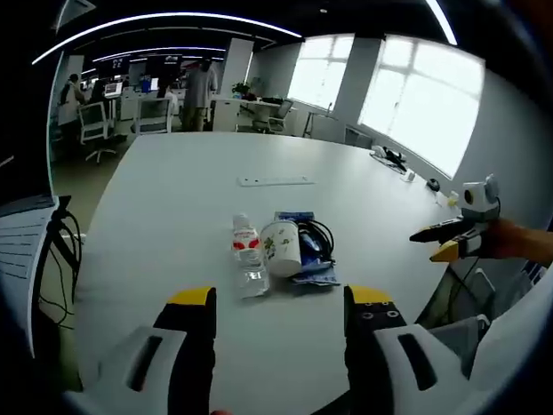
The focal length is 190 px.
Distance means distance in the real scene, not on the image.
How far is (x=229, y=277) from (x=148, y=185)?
0.387 metres

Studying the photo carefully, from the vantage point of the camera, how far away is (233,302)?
0.274 m

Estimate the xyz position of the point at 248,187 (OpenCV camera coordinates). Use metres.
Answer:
(-0.086, -0.060, 0.568)

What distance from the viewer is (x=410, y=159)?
2040 millimetres

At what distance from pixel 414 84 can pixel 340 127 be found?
5.233 ft

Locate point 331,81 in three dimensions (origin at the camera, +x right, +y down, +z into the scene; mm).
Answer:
(1100, -2568, 3070)

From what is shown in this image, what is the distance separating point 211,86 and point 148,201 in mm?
2573

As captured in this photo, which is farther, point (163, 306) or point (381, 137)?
point (381, 137)

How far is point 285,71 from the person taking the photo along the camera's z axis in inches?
163.23

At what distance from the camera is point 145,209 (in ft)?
1.270

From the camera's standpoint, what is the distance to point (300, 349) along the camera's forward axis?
22.7cm

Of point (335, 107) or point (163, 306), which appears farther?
point (335, 107)

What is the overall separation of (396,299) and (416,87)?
2931 millimetres

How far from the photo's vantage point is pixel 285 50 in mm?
3994

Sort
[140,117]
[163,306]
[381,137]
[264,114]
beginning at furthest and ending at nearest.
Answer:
[264,114]
[381,137]
[140,117]
[163,306]

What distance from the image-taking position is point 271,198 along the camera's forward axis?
0.547 m

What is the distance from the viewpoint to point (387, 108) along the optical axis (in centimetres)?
221.8

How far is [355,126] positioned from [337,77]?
1.212 metres

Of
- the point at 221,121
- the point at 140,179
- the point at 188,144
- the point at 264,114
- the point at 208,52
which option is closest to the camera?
the point at 140,179

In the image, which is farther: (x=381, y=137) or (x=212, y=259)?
(x=381, y=137)

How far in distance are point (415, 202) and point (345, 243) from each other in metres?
0.741

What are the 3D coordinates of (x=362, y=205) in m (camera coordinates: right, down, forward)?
(0.316, -0.006, 0.642)

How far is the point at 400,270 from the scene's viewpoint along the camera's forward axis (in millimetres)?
404
